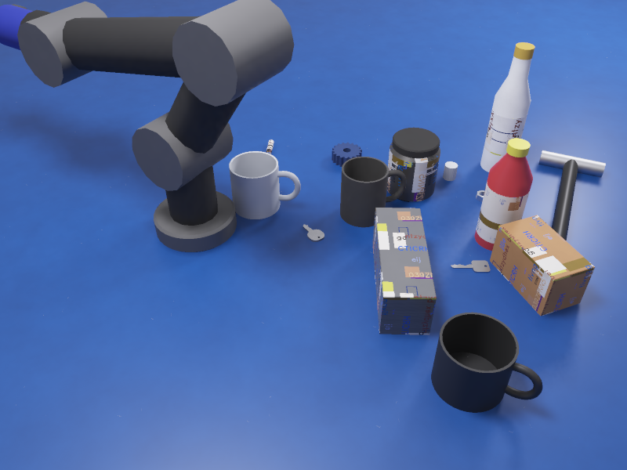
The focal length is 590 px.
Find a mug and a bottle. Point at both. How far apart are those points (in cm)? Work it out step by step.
Mug: pixel (366, 193), depth ≈ 92.7 cm
Bottle: pixel (509, 107), depth ≈ 100.3 cm
Difference in the image plane ≈ 29.0 cm
Depth difference = 100.3 - 92.7 = 7.6 cm
Distance = √(difference in the image plane² + depth difference²) = √(29.0² + 7.6²) = 30.0 cm
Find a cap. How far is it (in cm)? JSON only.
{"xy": [450, 171], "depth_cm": 105.9}
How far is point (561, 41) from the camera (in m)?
1.562
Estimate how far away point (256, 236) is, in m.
0.952
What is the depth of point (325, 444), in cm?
67.3
